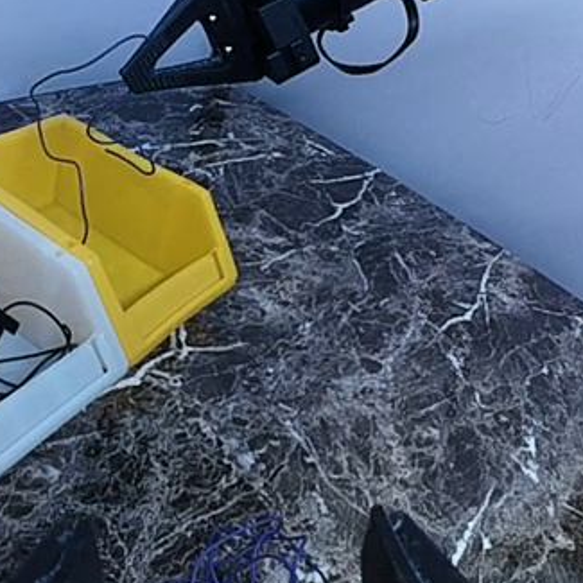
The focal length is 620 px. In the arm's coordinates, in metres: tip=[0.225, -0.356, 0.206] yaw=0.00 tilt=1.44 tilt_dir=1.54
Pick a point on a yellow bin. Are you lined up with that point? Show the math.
Yellow bin: pixel (155, 253)
Spot straight below the gripper: below the picture
Gap right in the picture ≈ -0.012 m
Gap up in the picture ≈ 0.321 m
Picture right, in the arm's axes = (cos(yaw), sin(yaw)) = (cos(0.00), sin(0.00)) = (1.000, 0.000)
Picture up, in the arm's axes = (-sin(yaw), cos(yaw)) = (0.000, 1.000)
Move = gap right × picture right + gap up × picture up = -0.012 × (1.000, 0.000) + 0.321 × (0.000, 1.000) = (-0.012, 0.321) m
New position = tip + move = (0.225, -0.356) + (-0.012, 0.321) = (0.213, -0.035) m
Length of the move = √((-0.012)² + 0.321²) = 0.321 m
Lined up (within 0.02 m)? 0.321 ≥ 0.02, so no
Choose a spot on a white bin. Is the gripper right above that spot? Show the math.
White bin: pixel (4, 250)
Spot straight below the gripper: below the picture
Gap right in the picture ≈ -0.102 m
Gap up in the picture ≈ 0.233 m
Picture right, in the arm's axes = (cos(yaw), sin(yaw)) = (cos(0.00), sin(0.00)) = (1.000, 0.000)
Picture up, in the arm's axes = (-sin(yaw), cos(yaw)) = (0.000, 1.000)
Move = gap right × picture right + gap up × picture up = -0.102 × (1.000, 0.000) + 0.233 × (0.000, 1.000) = (-0.102, 0.233) m
New position = tip + move = (0.225, -0.356) + (-0.102, 0.233) = (0.123, -0.123) m
Length of the move = √((-0.102)² + 0.233²) = 0.254 m
Lined up (within 0.02 m)? 0.254 ≥ 0.02, so no
